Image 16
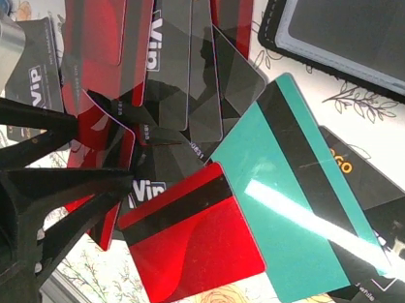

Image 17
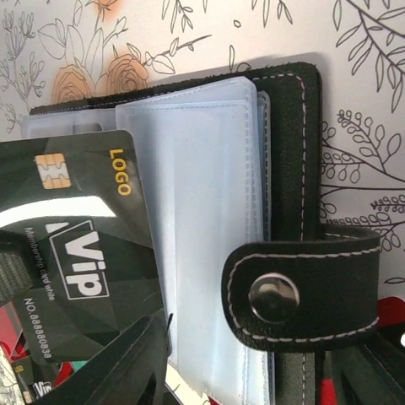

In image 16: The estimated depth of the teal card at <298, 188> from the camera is 0.170 m.
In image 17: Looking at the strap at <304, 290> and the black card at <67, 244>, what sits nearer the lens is the strap.
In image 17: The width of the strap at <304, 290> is 0.033 m.
